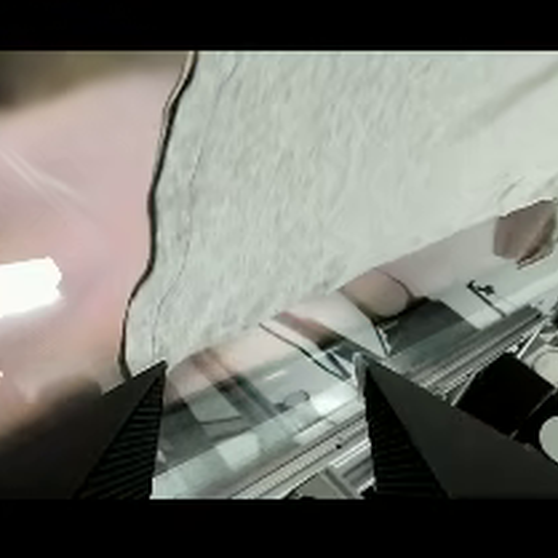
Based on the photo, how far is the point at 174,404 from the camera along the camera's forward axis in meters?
0.32

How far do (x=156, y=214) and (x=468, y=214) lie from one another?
276mm

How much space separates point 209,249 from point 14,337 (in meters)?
0.08

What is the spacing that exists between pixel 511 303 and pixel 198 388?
515mm

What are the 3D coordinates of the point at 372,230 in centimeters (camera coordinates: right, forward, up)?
(5.1, 35.3, 2.6)

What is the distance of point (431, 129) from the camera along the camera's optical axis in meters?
0.32

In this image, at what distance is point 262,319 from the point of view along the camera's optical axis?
328 millimetres

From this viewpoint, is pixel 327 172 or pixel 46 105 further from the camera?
pixel 327 172

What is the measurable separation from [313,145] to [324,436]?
0.35 m

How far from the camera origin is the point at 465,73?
31.0 cm

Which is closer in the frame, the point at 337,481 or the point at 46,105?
the point at 46,105

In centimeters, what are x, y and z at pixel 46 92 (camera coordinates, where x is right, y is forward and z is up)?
(-6.0, 16.3, 4.8)

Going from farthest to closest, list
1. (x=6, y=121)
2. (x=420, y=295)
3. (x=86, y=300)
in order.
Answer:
(x=420, y=295) → (x=86, y=300) → (x=6, y=121)

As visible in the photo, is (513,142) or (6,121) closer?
(6,121)

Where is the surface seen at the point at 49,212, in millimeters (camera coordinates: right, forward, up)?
(-68, 188, 20)

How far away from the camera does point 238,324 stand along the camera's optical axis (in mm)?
315

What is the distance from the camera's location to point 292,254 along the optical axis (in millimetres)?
308

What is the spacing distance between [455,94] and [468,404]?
54.8cm

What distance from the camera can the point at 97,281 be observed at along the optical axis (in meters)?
0.22

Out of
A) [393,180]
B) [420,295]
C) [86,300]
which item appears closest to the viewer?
[86,300]

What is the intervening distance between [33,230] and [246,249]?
0.11m

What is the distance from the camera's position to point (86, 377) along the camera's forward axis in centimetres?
25.5

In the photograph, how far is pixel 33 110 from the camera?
164 mm
